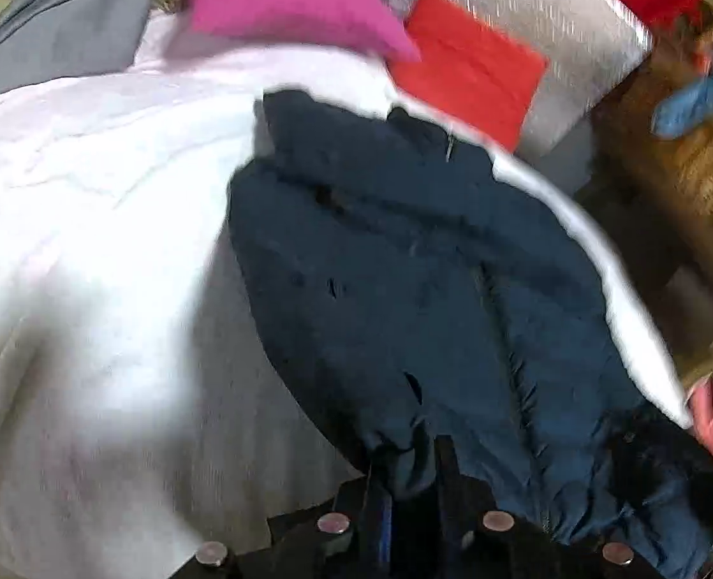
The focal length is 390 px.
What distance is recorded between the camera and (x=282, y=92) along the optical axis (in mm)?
411

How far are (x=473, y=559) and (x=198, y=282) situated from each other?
220 mm

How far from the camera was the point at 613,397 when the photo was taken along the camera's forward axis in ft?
1.109

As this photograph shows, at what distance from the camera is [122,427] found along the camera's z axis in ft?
0.519

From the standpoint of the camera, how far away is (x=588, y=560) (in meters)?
0.054

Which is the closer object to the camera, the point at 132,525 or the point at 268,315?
the point at 132,525

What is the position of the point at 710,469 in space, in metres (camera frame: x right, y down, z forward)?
(0.300, 0.143, 0.205)

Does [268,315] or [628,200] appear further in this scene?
[628,200]

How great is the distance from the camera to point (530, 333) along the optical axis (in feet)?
1.127

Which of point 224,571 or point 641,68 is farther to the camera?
point 641,68

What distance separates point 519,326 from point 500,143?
722 millimetres

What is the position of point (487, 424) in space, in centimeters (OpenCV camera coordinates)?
(9.0, 9.2, 24.9)

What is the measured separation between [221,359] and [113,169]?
0.193m

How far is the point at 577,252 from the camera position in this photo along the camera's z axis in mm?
433

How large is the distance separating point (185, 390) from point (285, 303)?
0.233 ft

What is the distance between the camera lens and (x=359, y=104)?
595 millimetres

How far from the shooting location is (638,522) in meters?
0.202
